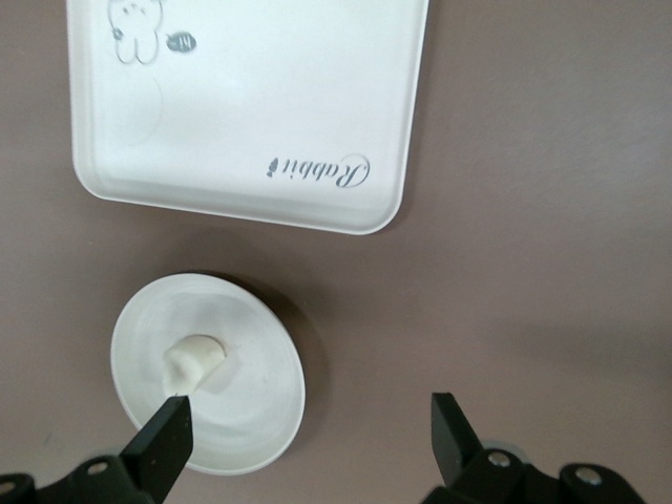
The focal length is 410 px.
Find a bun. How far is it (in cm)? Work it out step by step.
Position in the image: (195, 362)
Edge pixels: (170, 348), (204, 380)
Size in pixels = √((204 - 170)² + (380 - 348)²) = 47 px
Actual size ≈ 4.3 cm
Distance from the camera = focal length · actual size / size in pixels = 410 · 4.3 / 47 = 37.5 cm
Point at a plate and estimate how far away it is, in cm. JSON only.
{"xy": [252, 420], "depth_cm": 39.1}
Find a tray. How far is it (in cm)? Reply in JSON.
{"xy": [252, 104], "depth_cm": 33.7}
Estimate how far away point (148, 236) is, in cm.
38.9
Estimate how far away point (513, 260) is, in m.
0.316
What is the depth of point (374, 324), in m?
0.353
